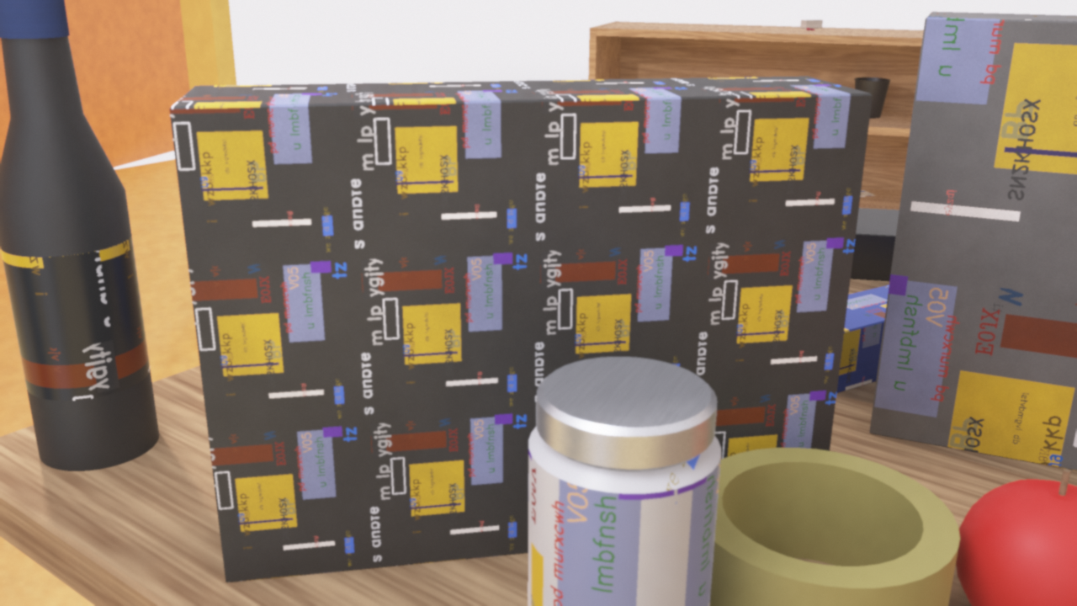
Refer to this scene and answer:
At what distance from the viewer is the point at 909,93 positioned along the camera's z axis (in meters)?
2.238

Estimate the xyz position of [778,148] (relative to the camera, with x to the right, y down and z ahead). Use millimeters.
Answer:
(97, -62, 394)

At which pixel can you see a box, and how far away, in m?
[490, 279], 0.390 m

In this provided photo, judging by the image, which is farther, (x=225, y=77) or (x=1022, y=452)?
(x=225, y=77)

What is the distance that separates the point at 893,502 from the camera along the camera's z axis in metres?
0.400

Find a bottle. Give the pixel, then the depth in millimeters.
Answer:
(69,257), 468 millimeters

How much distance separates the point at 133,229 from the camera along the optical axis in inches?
159.62

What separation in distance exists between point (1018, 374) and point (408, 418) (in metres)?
0.319

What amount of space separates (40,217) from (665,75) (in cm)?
208.2

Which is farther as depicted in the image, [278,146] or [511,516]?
[511,516]

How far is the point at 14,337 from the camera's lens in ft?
9.589

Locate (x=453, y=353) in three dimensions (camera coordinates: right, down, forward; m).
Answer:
(-0.035, 0.020, 0.398)

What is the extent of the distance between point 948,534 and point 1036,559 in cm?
3.0

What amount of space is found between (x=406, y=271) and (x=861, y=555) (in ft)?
0.748

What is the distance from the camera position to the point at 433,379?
400mm

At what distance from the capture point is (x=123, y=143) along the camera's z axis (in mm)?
5244

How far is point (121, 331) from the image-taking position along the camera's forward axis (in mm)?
494

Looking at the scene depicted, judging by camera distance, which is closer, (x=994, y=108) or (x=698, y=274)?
(x=698, y=274)

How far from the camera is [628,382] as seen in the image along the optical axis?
0.324 meters
